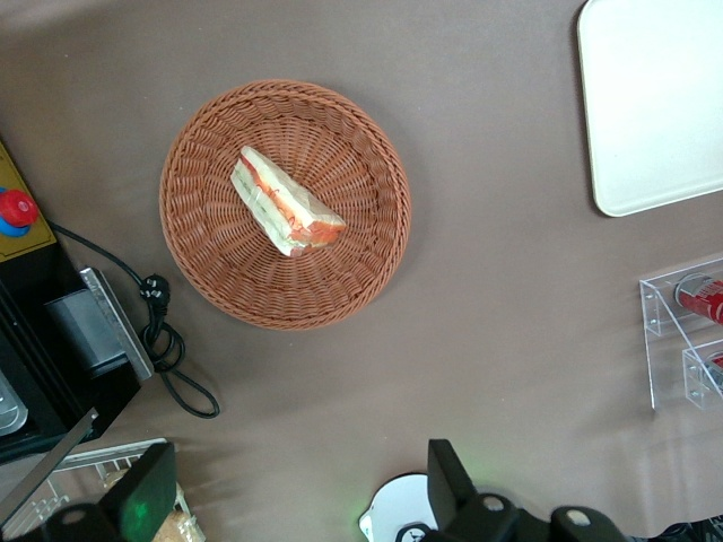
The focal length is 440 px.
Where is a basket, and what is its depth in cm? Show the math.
Pixel: (324, 141)
Endpoints: (160, 204), (409, 204)
Span in pixels = 409 - 160 = 249 px
Real span ≈ 29.1 cm
Distance = focal length × real span / span in pixels = 440 × 29.1 / 249 = 51.4 cm
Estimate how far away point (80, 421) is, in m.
0.481
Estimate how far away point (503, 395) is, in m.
0.656
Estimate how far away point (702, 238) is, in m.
0.591
